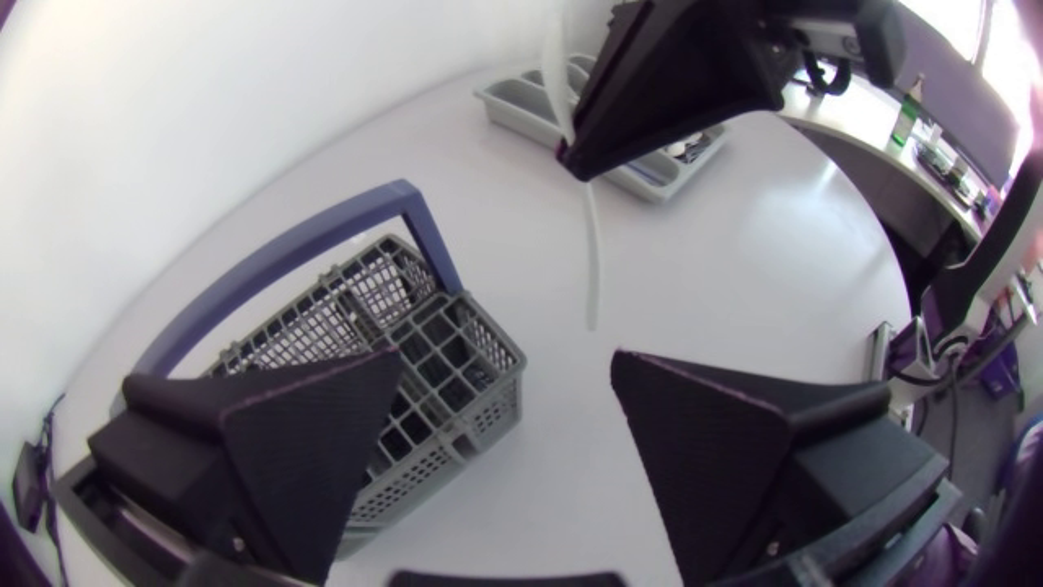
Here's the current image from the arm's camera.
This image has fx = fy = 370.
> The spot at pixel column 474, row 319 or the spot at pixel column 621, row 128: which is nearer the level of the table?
The spot at pixel column 474, row 319.
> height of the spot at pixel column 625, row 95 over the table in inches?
10.3 in.
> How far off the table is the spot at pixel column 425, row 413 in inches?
4.6 in.
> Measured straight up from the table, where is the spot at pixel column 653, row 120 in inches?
10.0 in.
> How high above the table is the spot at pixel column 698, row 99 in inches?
10.3 in.
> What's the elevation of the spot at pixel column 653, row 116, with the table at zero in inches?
10.0 in.
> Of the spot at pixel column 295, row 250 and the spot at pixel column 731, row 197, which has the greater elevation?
The spot at pixel column 295, row 250.
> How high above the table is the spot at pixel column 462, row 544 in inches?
0.0 in.
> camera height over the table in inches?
12.3 in.
